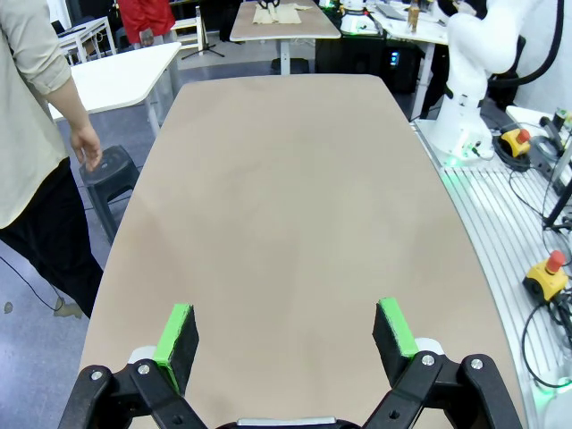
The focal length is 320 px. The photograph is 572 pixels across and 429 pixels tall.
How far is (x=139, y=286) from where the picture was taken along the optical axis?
44.6cm

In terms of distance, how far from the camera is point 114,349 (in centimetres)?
37.9

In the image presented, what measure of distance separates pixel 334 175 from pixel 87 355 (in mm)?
511

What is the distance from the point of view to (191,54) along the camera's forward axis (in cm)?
350.9

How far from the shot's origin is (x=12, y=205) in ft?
1.82

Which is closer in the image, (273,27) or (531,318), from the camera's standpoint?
(531,318)

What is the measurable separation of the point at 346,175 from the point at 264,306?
297 mm

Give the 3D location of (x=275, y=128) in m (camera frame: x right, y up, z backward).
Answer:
(-0.019, 0.203, -0.707)

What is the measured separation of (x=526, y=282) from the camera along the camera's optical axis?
55.9 centimetres

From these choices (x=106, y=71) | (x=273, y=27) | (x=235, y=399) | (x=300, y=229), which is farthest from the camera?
(x=273, y=27)

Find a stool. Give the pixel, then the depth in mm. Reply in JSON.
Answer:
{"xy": [112, 174], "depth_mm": 1367}

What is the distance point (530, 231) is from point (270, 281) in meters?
0.69

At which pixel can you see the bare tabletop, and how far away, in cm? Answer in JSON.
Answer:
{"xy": [286, 197], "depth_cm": 56.1}

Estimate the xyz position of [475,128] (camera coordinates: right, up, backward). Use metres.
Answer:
(0.539, 0.256, -0.781)

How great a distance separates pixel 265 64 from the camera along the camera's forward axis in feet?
10.21

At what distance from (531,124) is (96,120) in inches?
127.03

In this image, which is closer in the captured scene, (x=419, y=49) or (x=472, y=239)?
(x=472, y=239)

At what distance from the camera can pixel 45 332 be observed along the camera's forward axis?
4.109 ft

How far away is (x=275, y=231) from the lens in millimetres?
511
